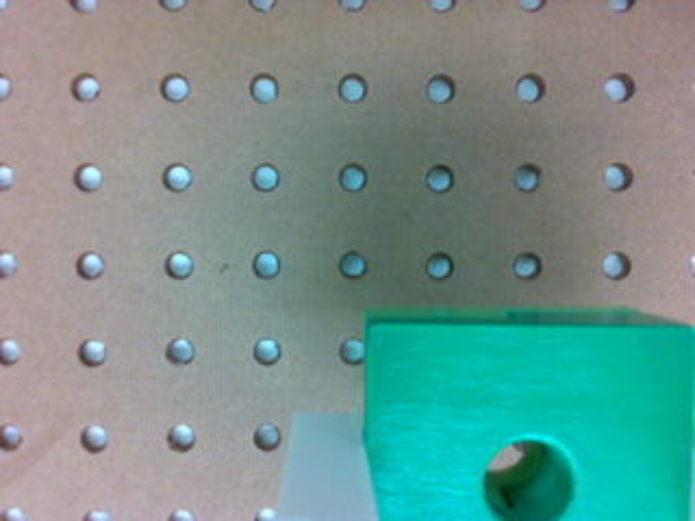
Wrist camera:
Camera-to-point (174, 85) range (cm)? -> Roughly 18.5 cm.
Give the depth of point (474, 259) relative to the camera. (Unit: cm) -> Roughly 18.7 cm.
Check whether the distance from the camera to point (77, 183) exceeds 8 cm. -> Yes.
